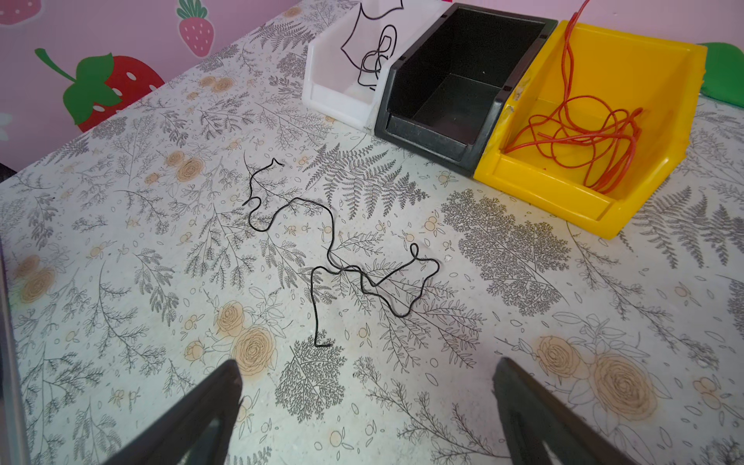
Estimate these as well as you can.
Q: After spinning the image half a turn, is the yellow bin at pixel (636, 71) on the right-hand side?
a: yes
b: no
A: b
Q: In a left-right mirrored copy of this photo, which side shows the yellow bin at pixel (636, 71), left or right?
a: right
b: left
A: b
